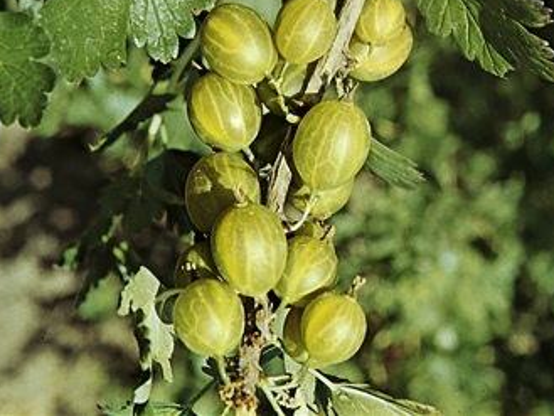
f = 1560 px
Taking depth into account, the cluster of gooseberries at (300, 122) and the gooseberry at (250, 248) are 33 millimetres apart.
Taking depth into account, the point at (261, 234) and the point at (287, 34) are 44 millimetres apart.
Taking depth into account, the point at (246, 277) and the point at (270, 231) are 10 millimetres apart.
The camera is separated from the gooseberry at (250, 248) by 304 millimetres.
Looking through the camera, the cluster of gooseberries at (300, 122) is about 324 millimetres away.
